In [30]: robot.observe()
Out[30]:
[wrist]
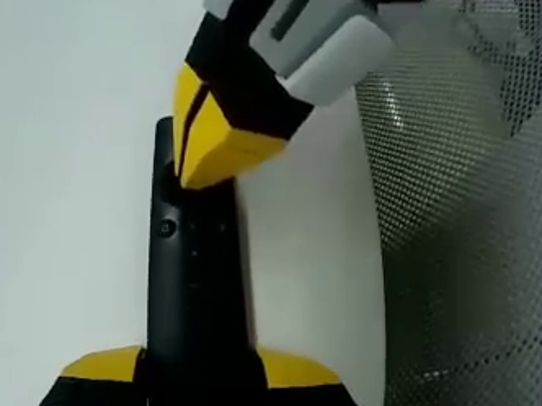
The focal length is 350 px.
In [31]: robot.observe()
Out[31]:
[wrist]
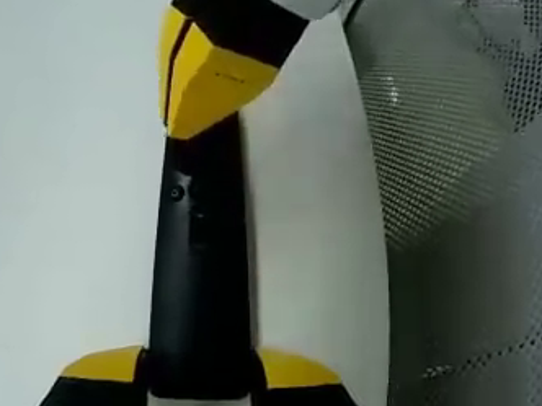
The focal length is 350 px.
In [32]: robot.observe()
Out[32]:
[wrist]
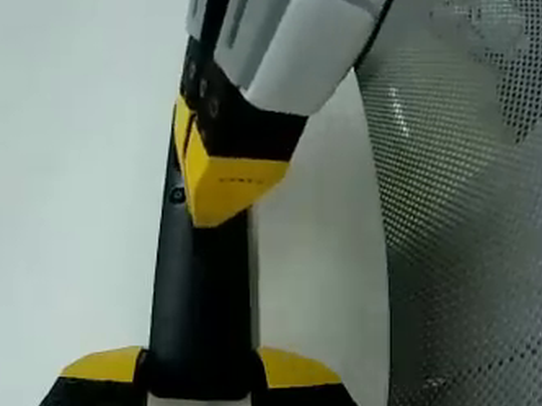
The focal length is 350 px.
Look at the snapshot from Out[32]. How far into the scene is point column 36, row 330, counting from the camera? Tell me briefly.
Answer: Looks like 11.9 cm.
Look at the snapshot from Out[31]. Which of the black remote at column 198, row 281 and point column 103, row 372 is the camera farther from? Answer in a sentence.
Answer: The black remote at column 198, row 281 sits farther back.
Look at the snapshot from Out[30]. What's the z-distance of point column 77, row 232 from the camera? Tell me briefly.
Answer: 14.6 cm, roughly.
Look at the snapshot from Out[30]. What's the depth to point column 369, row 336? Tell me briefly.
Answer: About 14.2 cm from the camera.
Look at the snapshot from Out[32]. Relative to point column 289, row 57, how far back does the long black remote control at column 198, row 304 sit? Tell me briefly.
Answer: Just about 5.1 cm.
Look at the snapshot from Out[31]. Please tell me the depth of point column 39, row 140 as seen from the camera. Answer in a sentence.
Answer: It's about 16.6 cm away.
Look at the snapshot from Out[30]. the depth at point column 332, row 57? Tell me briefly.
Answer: About 7.7 cm.
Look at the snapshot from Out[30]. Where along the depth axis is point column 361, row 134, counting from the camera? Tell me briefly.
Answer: Roughly 20.4 cm.
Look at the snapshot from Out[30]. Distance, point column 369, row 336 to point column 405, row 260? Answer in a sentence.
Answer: My estimate is 4.9 cm.
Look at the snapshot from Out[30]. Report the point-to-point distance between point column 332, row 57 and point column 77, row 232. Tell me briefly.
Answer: Estimated: 13.7 cm.
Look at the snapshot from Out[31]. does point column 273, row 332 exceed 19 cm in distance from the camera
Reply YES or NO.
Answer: NO
